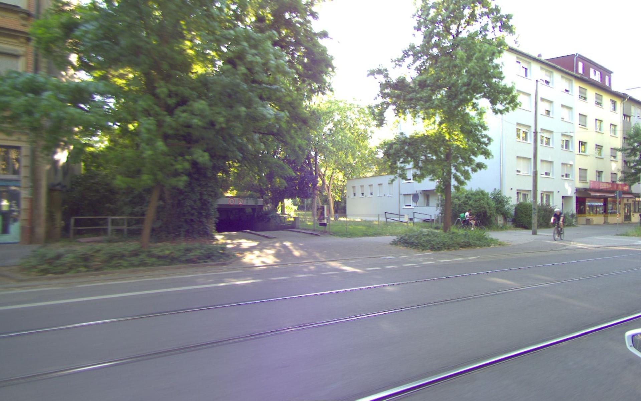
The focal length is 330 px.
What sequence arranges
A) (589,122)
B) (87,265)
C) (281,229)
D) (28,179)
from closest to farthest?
(87,265) → (28,179) → (281,229) → (589,122)

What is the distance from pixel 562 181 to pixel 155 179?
123 ft

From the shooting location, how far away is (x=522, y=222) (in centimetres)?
2639

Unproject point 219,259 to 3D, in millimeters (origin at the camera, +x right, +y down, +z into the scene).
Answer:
(-3204, 1684, 10181)

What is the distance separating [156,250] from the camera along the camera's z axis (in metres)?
9.38

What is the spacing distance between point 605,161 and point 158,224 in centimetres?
4746

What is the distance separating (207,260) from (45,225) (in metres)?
8.30

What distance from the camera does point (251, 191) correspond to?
29.8 meters

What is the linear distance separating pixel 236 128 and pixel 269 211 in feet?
66.2

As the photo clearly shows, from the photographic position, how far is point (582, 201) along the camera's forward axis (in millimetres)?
35588

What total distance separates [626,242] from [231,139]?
18214 millimetres

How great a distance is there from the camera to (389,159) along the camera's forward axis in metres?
15.4

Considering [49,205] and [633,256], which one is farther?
[49,205]

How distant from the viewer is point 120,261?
8.73 m

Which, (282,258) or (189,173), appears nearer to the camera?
(282,258)

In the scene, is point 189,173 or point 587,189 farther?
point 587,189

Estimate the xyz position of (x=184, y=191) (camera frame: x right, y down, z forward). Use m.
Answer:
(-6.15, -0.47, 14.55)

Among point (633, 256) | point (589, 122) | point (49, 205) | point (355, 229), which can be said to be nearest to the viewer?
point (633, 256)

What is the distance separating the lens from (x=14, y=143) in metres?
12.2

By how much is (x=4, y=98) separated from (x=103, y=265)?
424cm

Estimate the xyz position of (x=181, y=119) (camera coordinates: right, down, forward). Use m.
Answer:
(-3.68, -2.09, 8.57)

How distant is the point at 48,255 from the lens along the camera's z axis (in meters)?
8.23

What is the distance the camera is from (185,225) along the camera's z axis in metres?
14.9
